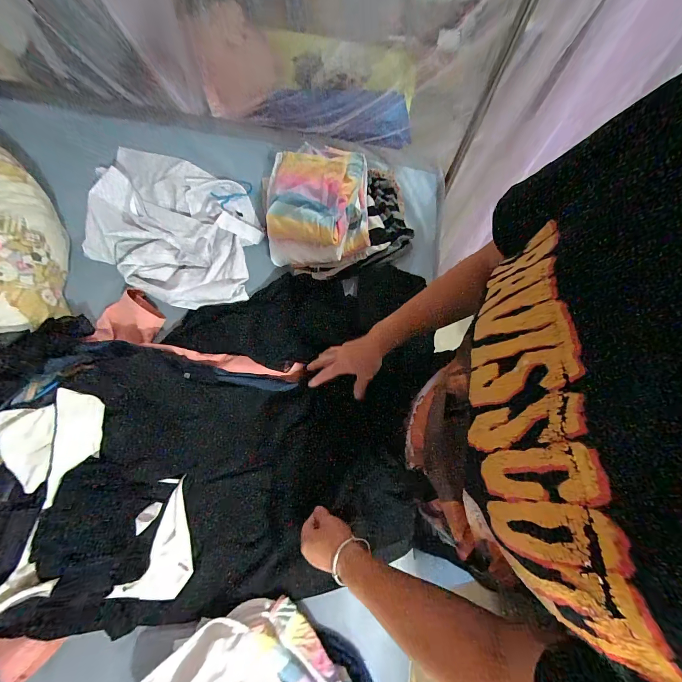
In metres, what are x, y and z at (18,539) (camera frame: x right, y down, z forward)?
(-0.527, 0.325, 0.520)

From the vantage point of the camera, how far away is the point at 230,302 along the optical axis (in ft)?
2.287

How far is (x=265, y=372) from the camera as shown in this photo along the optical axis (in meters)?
0.639

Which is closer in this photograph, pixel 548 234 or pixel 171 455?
pixel 548 234

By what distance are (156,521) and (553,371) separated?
2.107 feet

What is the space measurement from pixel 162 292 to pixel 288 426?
395 millimetres

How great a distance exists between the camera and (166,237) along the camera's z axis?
70.7cm

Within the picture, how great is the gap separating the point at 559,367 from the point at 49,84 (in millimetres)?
1556

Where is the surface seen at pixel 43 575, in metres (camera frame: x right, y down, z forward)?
(-0.458, 0.361, 0.489)

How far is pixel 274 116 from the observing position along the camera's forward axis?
905 mm

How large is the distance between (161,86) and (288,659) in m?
1.317

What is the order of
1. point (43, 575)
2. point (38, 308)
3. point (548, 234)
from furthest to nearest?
point (38, 308) → point (43, 575) → point (548, 234)

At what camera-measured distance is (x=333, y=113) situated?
2.836ft

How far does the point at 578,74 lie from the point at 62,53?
1265 millimetres

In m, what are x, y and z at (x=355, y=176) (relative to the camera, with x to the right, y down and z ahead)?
(0.031, -0.350, 0.677)

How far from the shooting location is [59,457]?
0.533m

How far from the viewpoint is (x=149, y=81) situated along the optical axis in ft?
2.892

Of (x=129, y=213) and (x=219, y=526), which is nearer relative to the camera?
(x=219, y=526)

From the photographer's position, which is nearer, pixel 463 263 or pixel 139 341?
pixel 463 263

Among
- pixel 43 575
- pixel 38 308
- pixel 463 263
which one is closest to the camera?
pixel 463 263

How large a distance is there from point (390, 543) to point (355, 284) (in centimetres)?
52.3

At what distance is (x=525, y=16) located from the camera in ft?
2.117

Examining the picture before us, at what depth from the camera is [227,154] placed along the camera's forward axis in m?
0.914
